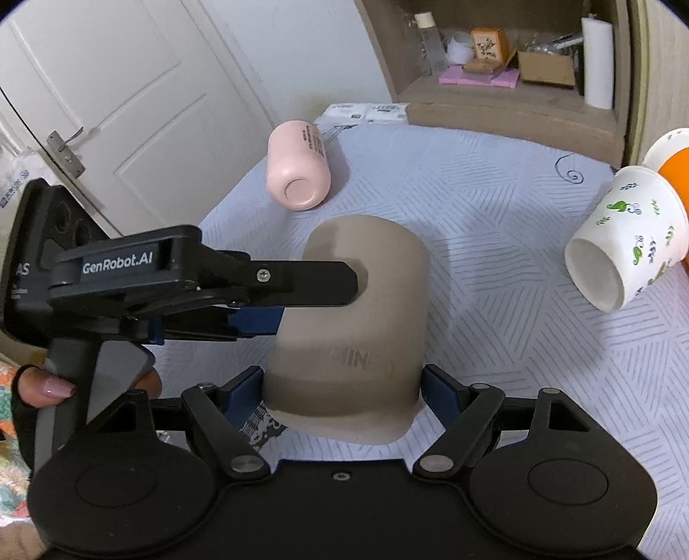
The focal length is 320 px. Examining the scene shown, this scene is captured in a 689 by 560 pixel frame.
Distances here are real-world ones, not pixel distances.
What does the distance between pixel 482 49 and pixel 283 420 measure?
810mm

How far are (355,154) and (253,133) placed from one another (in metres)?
1.162

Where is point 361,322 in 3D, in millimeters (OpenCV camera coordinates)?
(9, 9, 125)

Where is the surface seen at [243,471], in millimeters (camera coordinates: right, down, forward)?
(-19, 33, 53)

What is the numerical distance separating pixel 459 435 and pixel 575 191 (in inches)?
9.93

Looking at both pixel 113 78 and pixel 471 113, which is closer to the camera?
pixel 471 113

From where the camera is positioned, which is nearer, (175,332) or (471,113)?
(175,332)

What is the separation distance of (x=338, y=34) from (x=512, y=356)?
1129 mm

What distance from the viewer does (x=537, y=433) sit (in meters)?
0.061

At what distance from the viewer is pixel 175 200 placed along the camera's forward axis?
3.596 ft

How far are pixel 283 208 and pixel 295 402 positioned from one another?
0.255m

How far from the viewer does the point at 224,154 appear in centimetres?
119.8

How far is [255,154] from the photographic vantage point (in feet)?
4.313

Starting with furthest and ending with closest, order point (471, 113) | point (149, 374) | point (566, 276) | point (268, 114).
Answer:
point (268, 114)
point (471, 113)
point (566, 276)
point (149, 374)

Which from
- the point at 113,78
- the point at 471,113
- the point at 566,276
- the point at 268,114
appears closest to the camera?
the point at 566,276

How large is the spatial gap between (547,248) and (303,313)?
180 mm

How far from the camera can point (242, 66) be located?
3.486 feet

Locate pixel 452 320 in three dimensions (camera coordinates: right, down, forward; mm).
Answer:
(72, 14, 195)

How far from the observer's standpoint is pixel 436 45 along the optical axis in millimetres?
544

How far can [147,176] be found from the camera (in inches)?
38.23

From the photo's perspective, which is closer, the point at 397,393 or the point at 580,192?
the point at 397,393

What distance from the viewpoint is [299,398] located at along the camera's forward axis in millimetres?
115

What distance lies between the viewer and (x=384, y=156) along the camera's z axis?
316 millimetres
